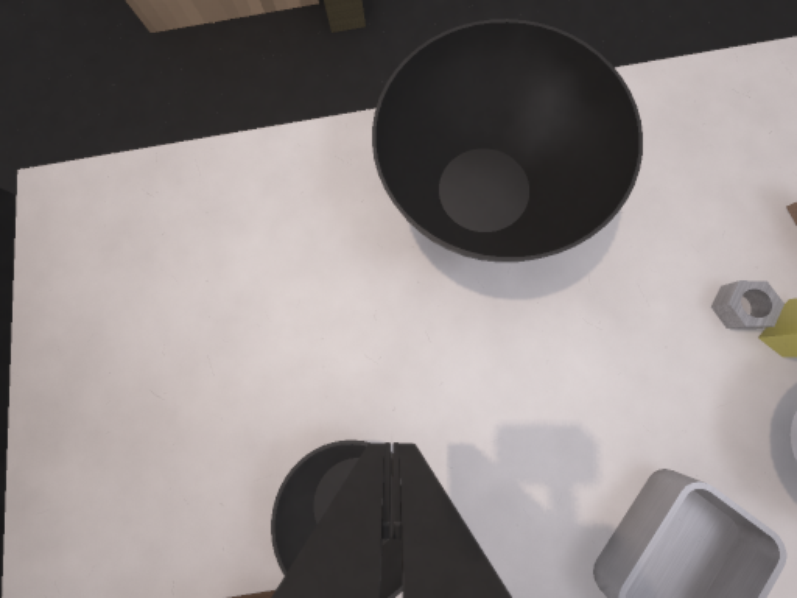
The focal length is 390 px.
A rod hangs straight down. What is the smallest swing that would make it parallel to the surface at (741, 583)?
About 0°.

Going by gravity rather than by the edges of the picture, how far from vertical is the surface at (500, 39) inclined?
About 17°.

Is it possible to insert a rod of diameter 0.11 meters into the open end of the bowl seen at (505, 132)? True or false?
True.

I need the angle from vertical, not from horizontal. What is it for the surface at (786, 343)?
About 1°.

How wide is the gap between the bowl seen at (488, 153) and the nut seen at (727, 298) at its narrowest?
About 0.12 meters.

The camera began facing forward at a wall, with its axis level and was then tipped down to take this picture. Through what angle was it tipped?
About 79°.

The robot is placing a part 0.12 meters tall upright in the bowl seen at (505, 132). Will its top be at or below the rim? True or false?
False.

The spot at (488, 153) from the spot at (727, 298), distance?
About 0.20 meters.

